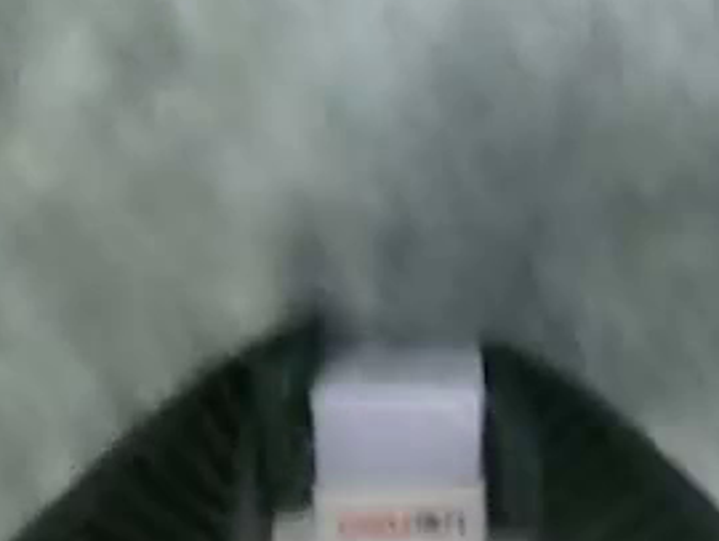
**Question:** Distance from camera to pixel (235, 526): does it exceed 20cm?
**Answer:** No

**Question:** How far do you reckon pixel (235, 526) is from pixel (424, 483)? (in centimetres)
**Answer:** 1.8cm

**Question:** Please report the distance between the lens and pixel (115, 6). (in centimetres)
**Answer:** 10.8cm

**Question:** Now find how far pixel (315, 246) is from pixel (515, 321). (in centimetres)
**Answer:** 2.0cm

**Question:** Pixel (17, 222) is how far from the camera? (in centimetres)
**Answer:** 11.7cm

**Question:** How far away does pixel (515, 321) sit from the point where this was shot? (in centimetres)
**Answer:** 11.4cm

